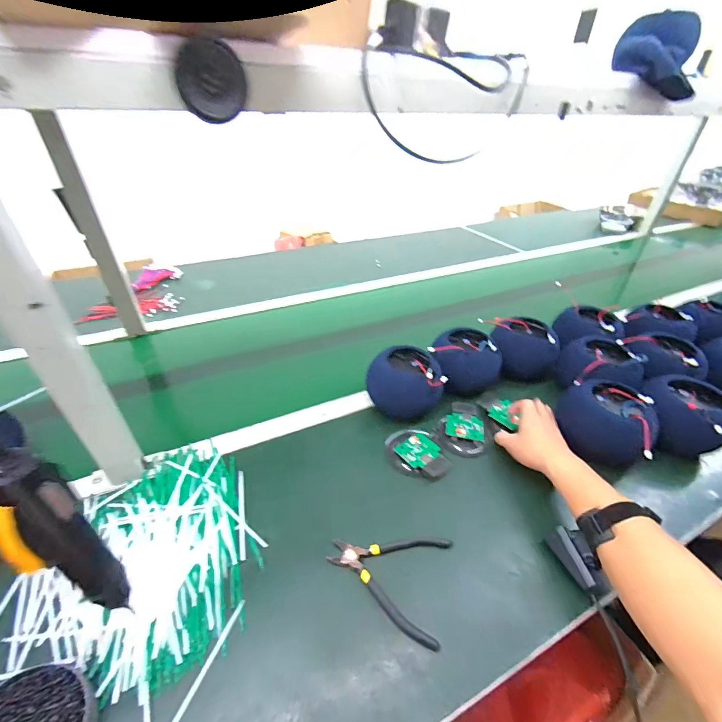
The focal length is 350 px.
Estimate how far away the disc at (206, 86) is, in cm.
32.3
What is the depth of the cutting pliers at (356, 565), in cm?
42.1
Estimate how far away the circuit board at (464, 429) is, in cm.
59.6
